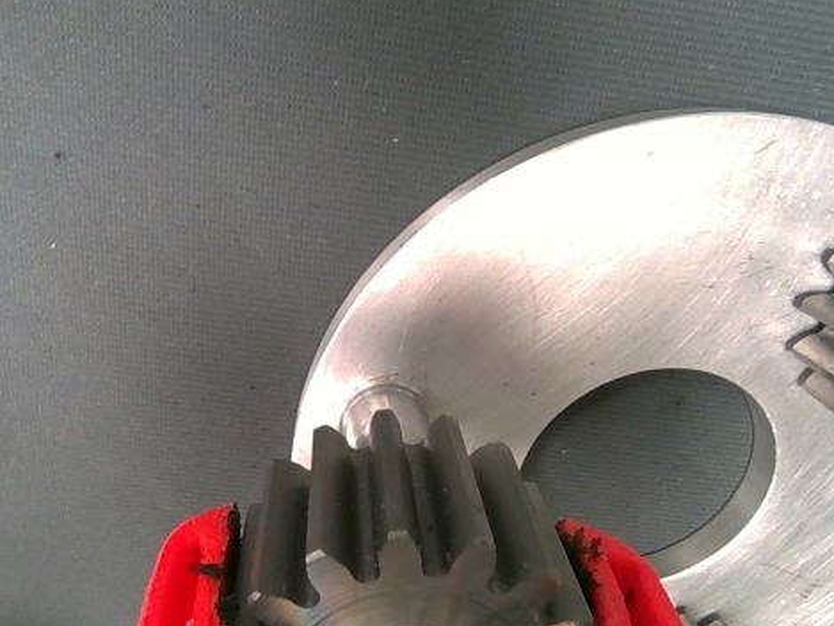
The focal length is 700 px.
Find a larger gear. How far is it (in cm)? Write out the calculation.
Location: (417, 612)
Opposite edges: (240, 600), (584, 600)
Span in pixels = 584 − 240 = 344 px
Physical span ≈ 3.8 cm
Depth = focal length × physical span / span in pixels = 700 × 3.8 / 344 = 7.7 cm
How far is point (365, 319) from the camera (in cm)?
11.8
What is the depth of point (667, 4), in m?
0.105
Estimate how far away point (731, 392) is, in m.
0.134
